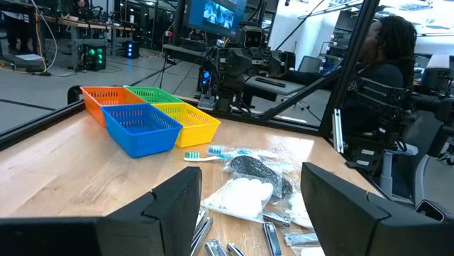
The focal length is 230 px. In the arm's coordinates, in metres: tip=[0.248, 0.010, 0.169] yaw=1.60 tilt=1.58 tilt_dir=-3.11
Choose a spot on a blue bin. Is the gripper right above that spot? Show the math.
Blue bin: at (137, 137)
Where the gripper would land: below the image
Gap right in the image ≈ -0.155 m
Gap up in the image ≈ 0.285 m
Image right, in the arm's axes = (cos(yaw), sin(yaw)) = (cos(1.60), sin(1.60)) = (-0.029, 1.000)
Image up, in the arm's axes = (-sin(yaw), cos(yaw)) = (-1.000, -0.029)
Move = gap right · image right + gap up · image up = -0.155 · (-0.029, 1.000) + 0.285 · (-1.000, -0.029) = (-0.281, -0.163) m
New position = tip + move = (0.248, 0.010) + (-0.281, -0.163) = (-0.033, -0.153) m
Length of the move = √((-0.281)² + (-0.163)²) = 0.325 m
Lined up (within 0.02 m)? 0.325 ≥ 0.02, so no
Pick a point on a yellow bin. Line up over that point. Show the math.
Yellow bin: at (202, 132)
Where the gripper would land: below the image
Gap right in the image ≈ -0.048 m
Gap up in the image ≈ 0.398 m
Image right, in the arm's axes = (cos(yaw), sin(yaw)) = (cos(1.60), sin(1.60)) = (-0.029, 1.000)
Image up, in the arm's axes = (-sin(yaw), cos(yaw)) = (-1.000, -0.029)
Move = gap right · image right + gap up · image up = -0.048 · (-0.029, 1.000) + 0.398 · (-1.000, -0.029) = (-0.397, -0.060) m
New position = tip + move = (0.248, 0.010) + (-0.397, -0.060) = (-0.149, -0.050) m
Length of the move = √((-0.397)² + (-0.060)²) = 0.402 m
Lined up before moving (within 0.02 m)? 0.402 ≥ 0.02, so no
